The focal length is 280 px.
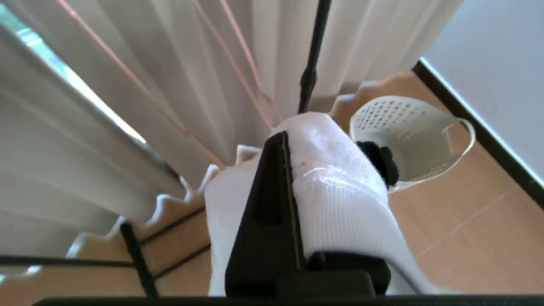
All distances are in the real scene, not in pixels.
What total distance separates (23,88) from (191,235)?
2.964ft

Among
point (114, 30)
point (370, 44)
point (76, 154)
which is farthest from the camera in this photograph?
point (370, 44)

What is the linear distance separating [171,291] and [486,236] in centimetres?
144.4

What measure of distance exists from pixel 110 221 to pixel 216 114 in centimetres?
72.5

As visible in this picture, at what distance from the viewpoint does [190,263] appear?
4.058ft

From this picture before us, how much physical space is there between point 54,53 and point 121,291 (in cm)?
106.9

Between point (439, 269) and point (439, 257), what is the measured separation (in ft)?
0.167

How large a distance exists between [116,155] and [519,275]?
5.556 ft

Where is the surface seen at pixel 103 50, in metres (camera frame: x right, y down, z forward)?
(-0.333, -0.205, 0.554)

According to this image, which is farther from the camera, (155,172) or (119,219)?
(119,219)

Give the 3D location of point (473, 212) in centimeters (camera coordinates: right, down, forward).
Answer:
(97.2, 28.6, 132.2)

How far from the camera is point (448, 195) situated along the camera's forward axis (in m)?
1.353

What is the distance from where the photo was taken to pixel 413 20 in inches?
45.48

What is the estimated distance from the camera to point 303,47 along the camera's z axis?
91.5cm

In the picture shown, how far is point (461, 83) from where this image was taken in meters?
1.397

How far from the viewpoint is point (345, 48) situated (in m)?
1.041

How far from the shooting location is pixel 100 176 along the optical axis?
2.966 ft

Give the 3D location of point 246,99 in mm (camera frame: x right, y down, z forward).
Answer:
(-82, -192, 1009)

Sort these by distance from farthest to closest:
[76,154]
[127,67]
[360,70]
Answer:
1. [360,70]
2. [76,154]
3. [127,67]

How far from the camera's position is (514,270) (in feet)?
4.003

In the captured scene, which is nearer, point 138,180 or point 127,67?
point 127,67

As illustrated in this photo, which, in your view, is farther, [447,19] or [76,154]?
[447,19]

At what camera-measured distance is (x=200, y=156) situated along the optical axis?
1.205 metres
